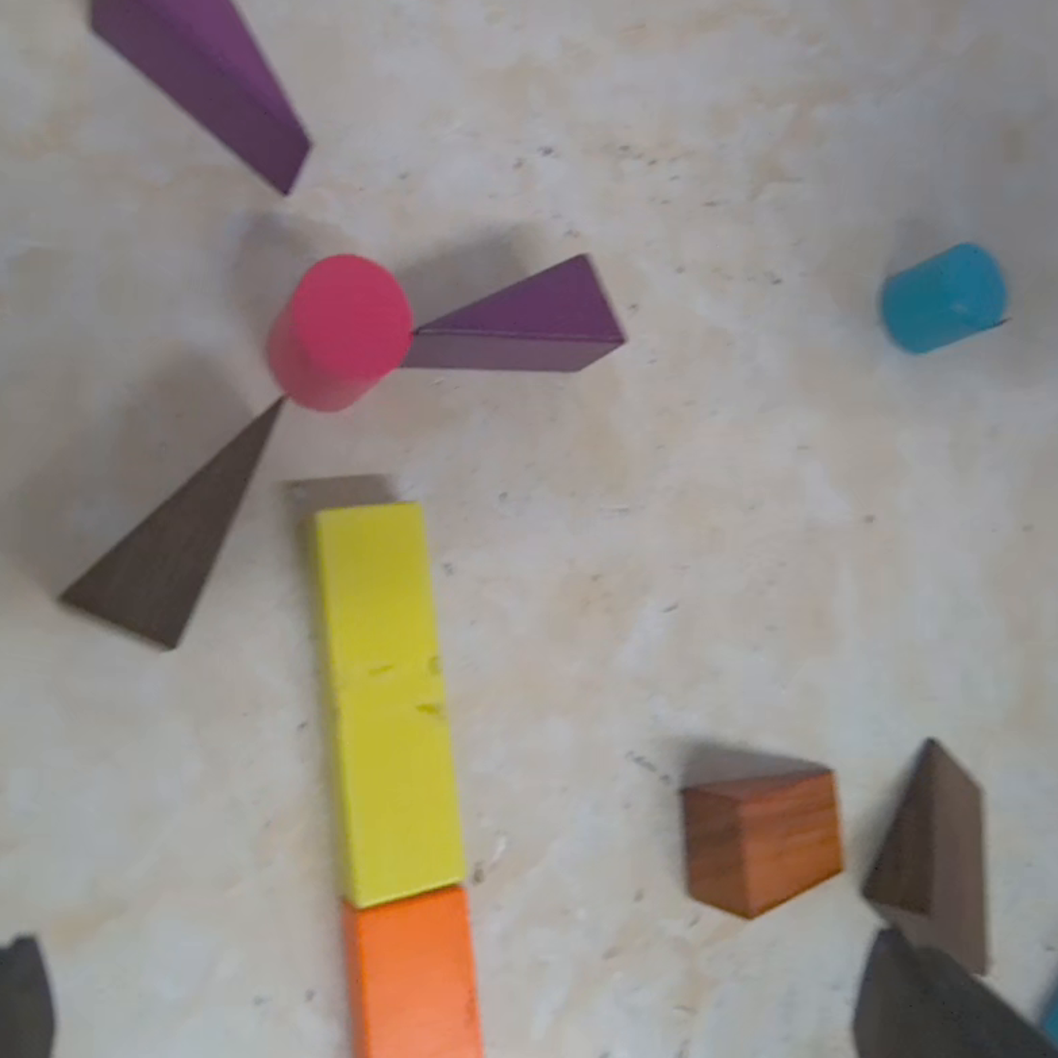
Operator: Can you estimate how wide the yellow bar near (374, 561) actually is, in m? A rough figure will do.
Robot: Best guess: 0.03 metres.
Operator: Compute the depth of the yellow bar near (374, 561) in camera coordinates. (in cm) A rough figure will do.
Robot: Looks like 22 centimetres.
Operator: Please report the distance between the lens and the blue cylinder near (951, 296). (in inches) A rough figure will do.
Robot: It's roughly 12 inches from the lens.
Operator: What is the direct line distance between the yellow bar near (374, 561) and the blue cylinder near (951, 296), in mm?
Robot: I'd say 215 millimetres.
